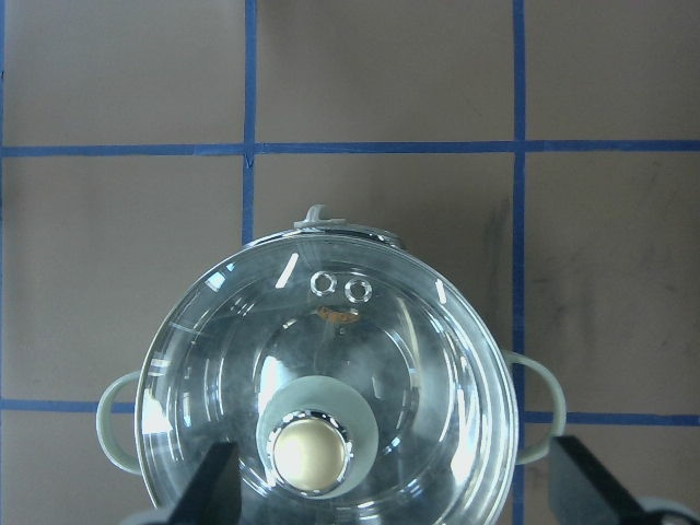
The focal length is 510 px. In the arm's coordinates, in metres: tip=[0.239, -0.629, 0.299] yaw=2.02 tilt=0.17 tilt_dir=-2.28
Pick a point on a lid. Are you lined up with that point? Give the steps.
Lid: pixel (324, 352)
Spot straight below the gripper: (390, 357)
Gap right in the image: about -0.051 m
Gap up in the image: about 0.004 m
Image right, in the arm's axes = (cos(yaw), sin(yaw)) = (cos(2.02), sin(2.02)) = (-0.434, 0.901)
Image up, in the arm's axes = (-sin(yaw), cos(yaw)) = (-0.901, -0.434)
Move = gap right * image right + gap up * image up = -0.051 * (-0.434, 0.901) + 0.004 * (-0.901, -0.434) = (0.019, -0.048) m
Target = tip + move = (0.239, -0.629) + (0.019, -0.048) = (0.258, -0.677) m
Distance to move = sqrt(0.019^2 + (-0.048)^2) = 0.052 m
Lined up (within 0.02 m)? 0.052 >= 0.02, so no
